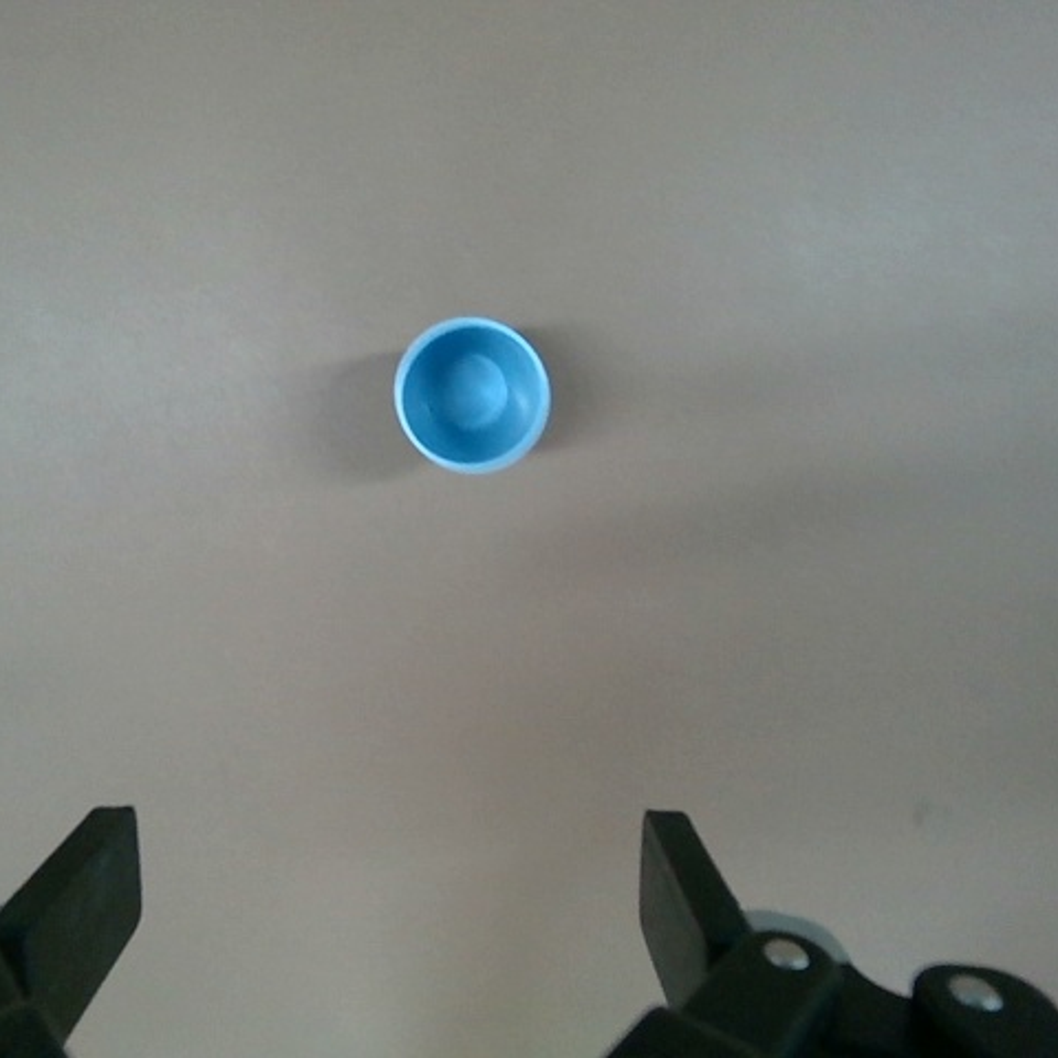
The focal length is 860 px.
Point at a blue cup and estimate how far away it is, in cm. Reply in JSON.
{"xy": [472, 384], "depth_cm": 53.7}
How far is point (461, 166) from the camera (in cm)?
51.7
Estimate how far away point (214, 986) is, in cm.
61.9
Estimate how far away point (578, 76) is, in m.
0.509
